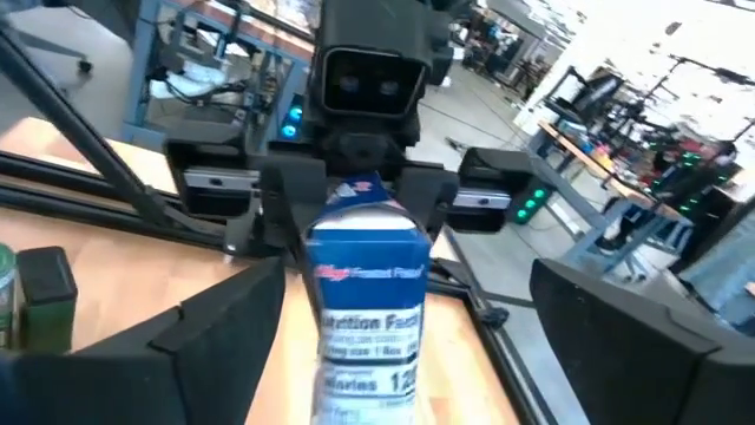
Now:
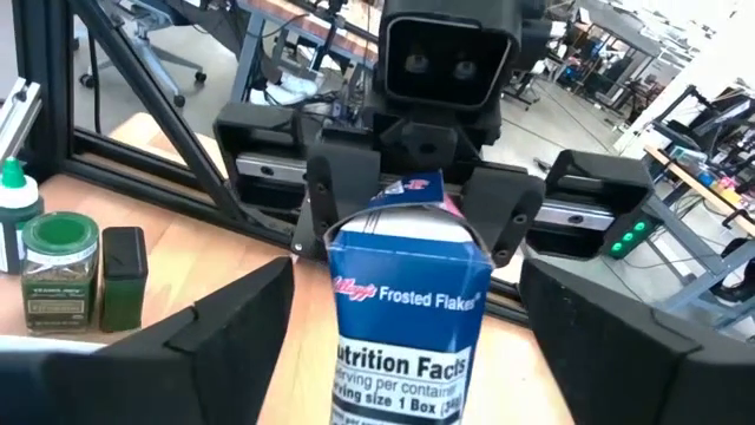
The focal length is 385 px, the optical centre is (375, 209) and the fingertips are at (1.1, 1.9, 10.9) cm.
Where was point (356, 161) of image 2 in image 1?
[305, 169]
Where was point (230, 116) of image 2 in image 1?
[180, 134]
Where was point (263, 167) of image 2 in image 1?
[212, 178]
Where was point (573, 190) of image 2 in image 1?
[480, 178]
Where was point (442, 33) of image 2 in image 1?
[370, 60]
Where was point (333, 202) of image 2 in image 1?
[286, 206]
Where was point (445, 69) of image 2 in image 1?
[373, 86]
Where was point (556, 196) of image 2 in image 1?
[467, 184]
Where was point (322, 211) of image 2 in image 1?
[274, 215]
